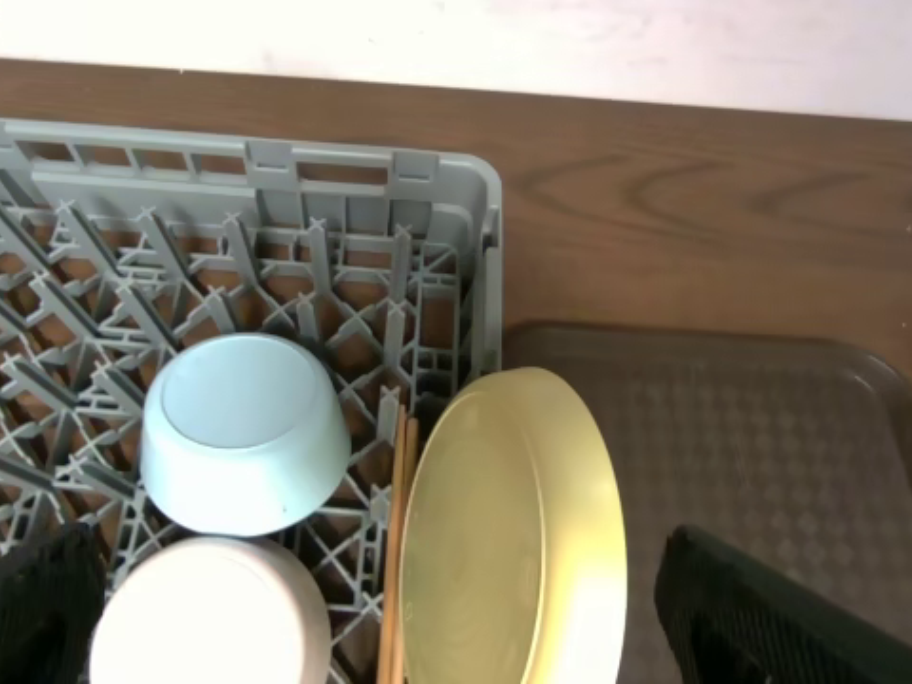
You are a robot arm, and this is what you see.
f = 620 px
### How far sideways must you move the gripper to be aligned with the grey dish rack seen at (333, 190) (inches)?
For the grey dish rack seen at (333, 190): 1.1 inches to the left.

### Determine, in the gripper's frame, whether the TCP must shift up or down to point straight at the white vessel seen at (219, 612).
In the gripper's own frame, pointing straight at the white vessel seen at (219, 612) requires the gripper to move down.

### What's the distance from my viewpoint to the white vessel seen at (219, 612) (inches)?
It's about 11.3 inches away.

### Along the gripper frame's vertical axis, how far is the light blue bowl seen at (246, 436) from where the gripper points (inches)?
For the arm to point straight at the light blue bowl seen at (246, 436), its up/down shift in gripper coordinates is 4.0 inches down.

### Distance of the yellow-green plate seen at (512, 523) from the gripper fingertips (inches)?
6.4 inches away.

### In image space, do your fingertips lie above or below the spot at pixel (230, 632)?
In the image, the fingertips are above the spot at pixel (230, 632).

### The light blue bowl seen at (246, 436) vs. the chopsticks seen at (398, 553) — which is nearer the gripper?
Closest is the light blue bowl.

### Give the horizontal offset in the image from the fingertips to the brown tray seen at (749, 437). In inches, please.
Roughly 10.1 inches to the right.

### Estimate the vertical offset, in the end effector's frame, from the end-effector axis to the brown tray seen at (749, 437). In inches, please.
The TCP, moving up or down in the gripper's own frame to center on the brown tray seen at (749, 437), needs to go 6.7 inches down.

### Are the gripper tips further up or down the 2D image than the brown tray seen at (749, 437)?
The gripper tips are further down in the 2D image.

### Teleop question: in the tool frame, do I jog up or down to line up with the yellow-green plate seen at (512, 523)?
In gripper coordinates, the vertical direction toward the yellow-green plate seen at (512, 523) is down.

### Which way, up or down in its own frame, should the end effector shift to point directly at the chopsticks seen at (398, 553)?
In gripper coordinates, pointing straight at the chopsticks seen at (398, 553) requires the gripper to move down.

